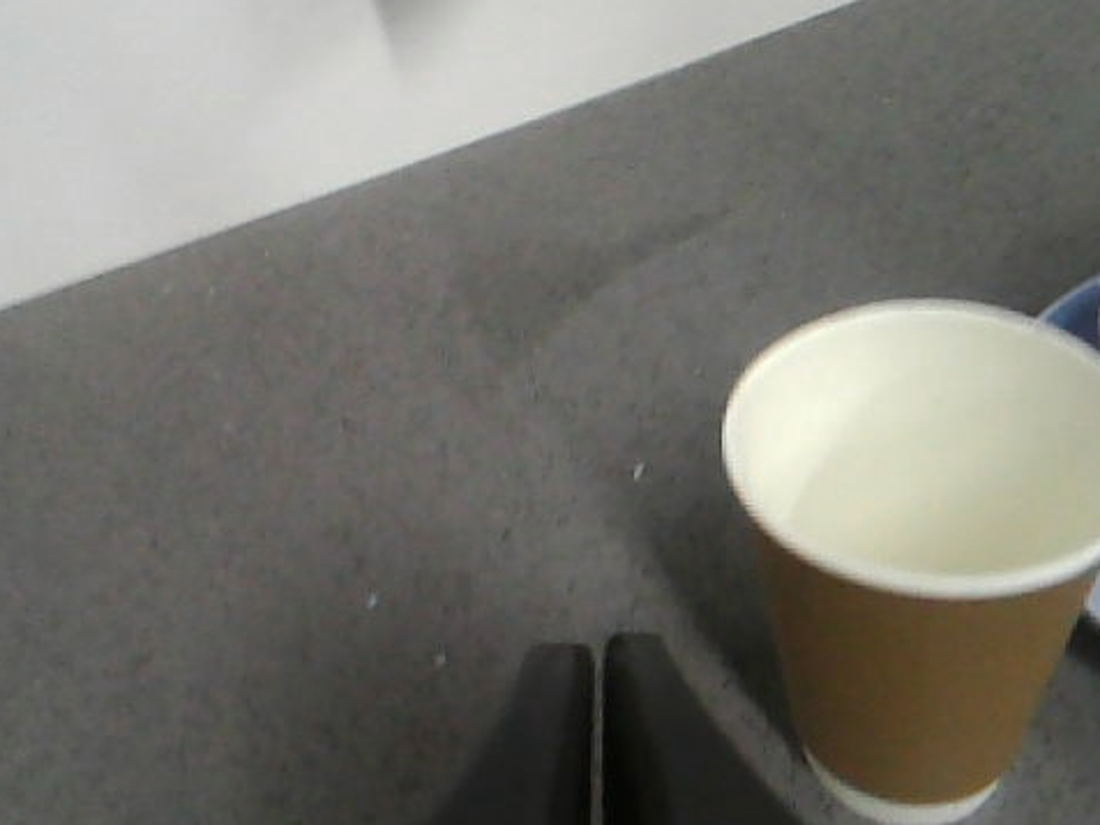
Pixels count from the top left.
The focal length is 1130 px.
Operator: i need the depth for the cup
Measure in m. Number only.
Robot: 0.294
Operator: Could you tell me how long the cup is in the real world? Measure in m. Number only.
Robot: 0.118
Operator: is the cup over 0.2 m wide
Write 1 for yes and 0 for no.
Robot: 0
